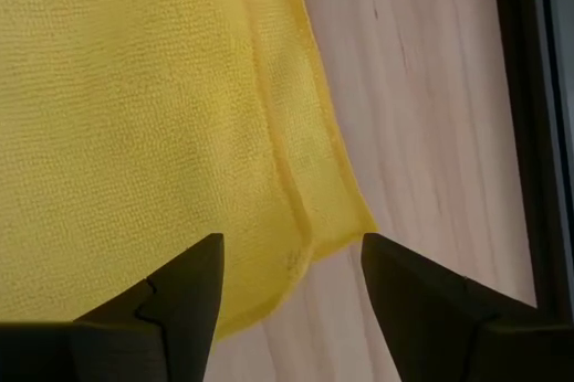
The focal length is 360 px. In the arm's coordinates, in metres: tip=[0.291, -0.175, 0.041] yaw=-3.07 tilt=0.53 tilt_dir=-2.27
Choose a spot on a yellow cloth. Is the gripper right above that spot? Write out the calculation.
Yellow cloth: pixel (126, 133)
Going straight down, the gripper lands at: (246, 229)
Error right in the picture ≈ -0.048 m
Error up in the picture ≈ 0.039 m
Picture right, in the arm's axes = (cos(yaw), sin(yaw)) = (cos(-3.07), sin(-3.07)) = (-0.997, -0.072)
Picture up, in the arm's axes = (-sin(yaw), cos(yaw)) = (0.072, -0.997)
Move = error right × picture right + error up × picture up = -0.048 × (-0.997, -0.072) + 0.039 × (0.072, -0.997) = (0.051, -0.035) m
New position = tip + move = (0.291, -0.175) + (0.051, -0.035) = (0.342, -0.210) m
Length of the move = √(0.051² + (-0.035)²) = 0.062 m
Lined up (within 0.02 m)? 0.062 ≥ 0.02, so no
